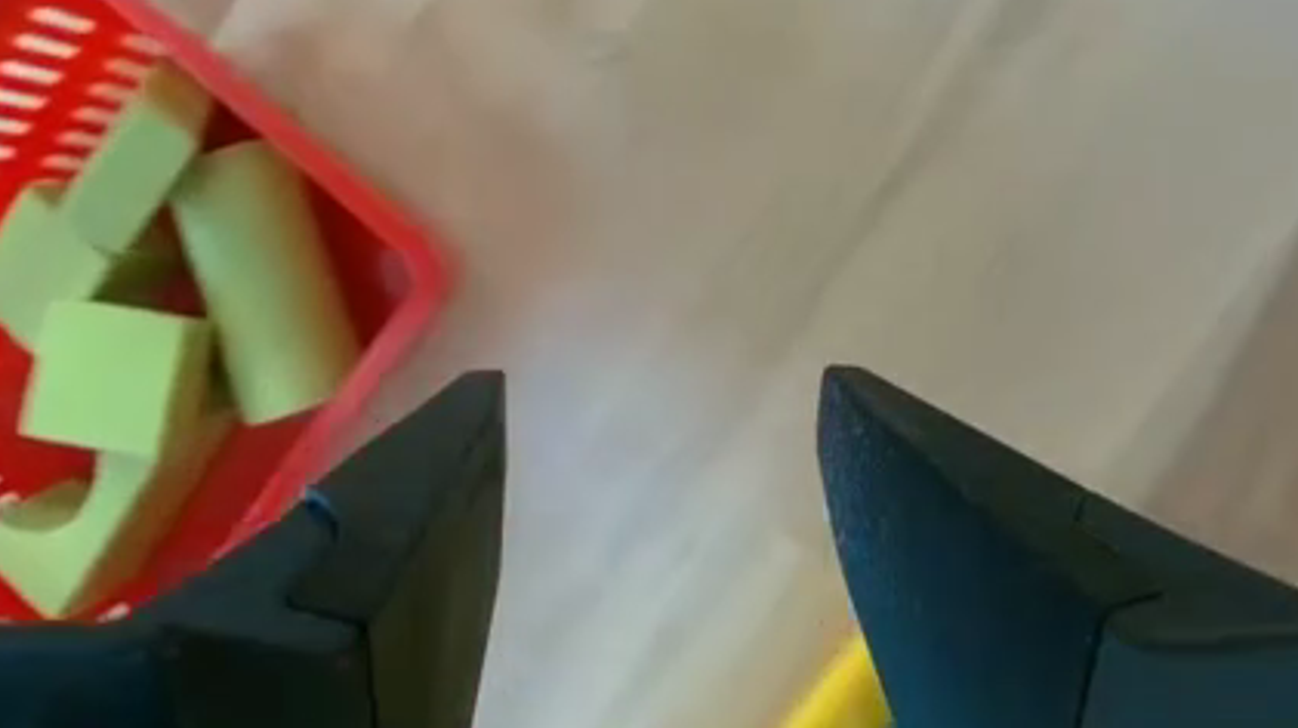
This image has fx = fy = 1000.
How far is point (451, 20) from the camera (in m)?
0.233
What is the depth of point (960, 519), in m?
0.075
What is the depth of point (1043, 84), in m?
0.204
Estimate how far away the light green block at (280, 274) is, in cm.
21.8
